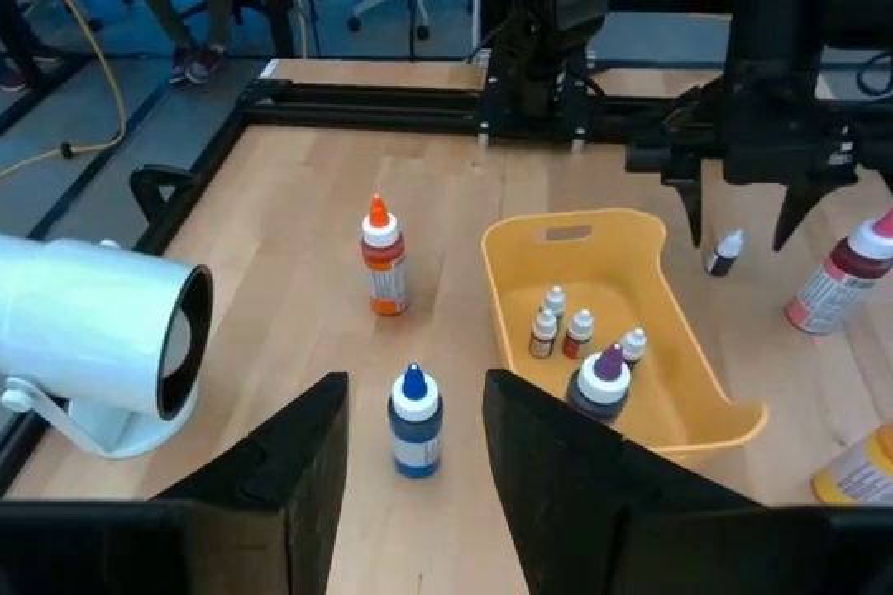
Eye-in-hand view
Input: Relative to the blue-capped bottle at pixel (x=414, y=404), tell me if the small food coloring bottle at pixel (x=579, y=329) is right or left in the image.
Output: right
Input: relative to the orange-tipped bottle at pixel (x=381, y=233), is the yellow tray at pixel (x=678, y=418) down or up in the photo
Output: down
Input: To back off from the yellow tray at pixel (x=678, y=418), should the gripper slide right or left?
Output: left
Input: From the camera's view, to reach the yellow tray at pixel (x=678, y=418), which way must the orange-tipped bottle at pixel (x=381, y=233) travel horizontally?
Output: right
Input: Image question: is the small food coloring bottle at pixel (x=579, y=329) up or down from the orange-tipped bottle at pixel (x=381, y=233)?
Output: down
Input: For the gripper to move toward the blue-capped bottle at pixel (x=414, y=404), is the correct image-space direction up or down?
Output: down
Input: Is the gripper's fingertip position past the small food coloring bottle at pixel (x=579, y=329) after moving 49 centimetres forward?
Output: yes
